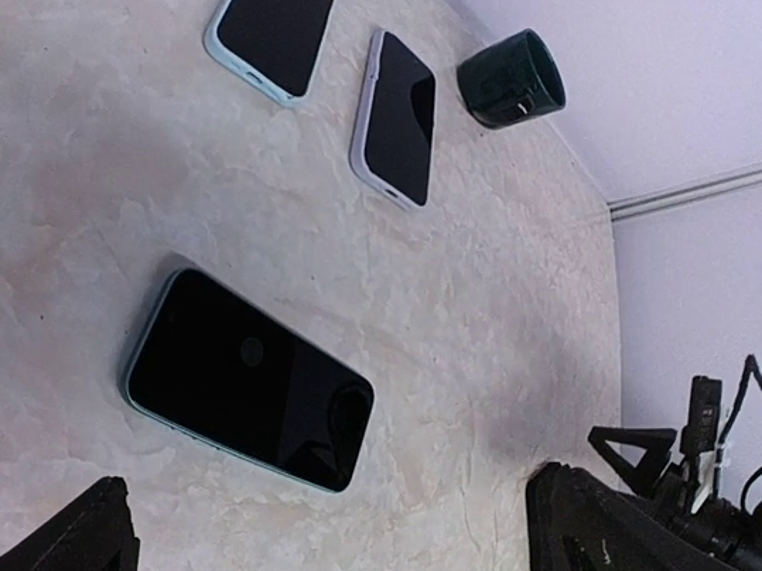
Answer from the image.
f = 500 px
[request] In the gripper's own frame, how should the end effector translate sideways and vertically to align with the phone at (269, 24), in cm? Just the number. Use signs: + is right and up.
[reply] [-4.1, 9.3]
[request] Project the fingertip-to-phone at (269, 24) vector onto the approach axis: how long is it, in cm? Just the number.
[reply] 26.1
